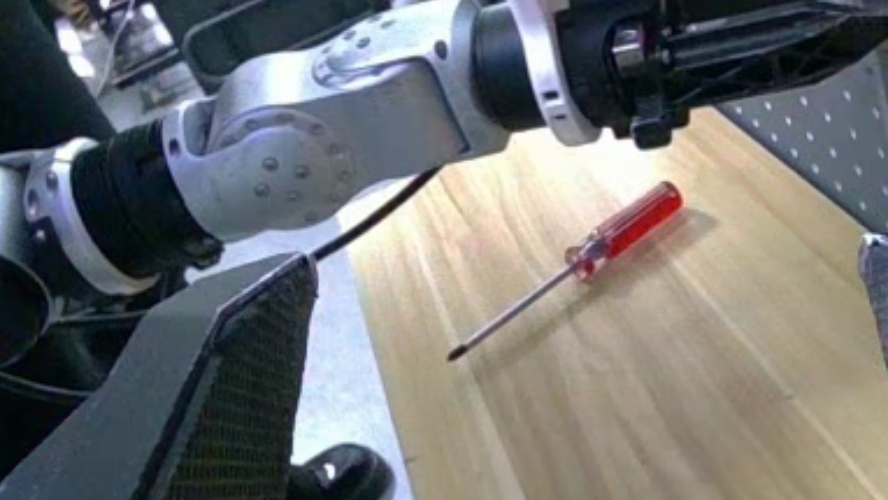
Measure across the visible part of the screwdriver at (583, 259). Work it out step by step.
Physical span: about 17.5 cm
Edge pixels: (448, 360), (677, 191)
Apparent span = sqrt((677 - 448)^2 + (360 - 191)^2) = 285 px
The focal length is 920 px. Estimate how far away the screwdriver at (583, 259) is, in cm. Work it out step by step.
Distance = focal length * physical span / apparent span = 920 * 17.5 / 285 = 56.5 cm
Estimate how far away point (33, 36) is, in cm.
77.3
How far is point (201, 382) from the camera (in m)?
0.072
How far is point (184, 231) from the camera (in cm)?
36.7
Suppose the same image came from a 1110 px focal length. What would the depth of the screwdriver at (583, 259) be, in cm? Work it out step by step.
Distance = focal length * physical span / apparent span = 1110 * 17.5 / 285 = 68.2 cm
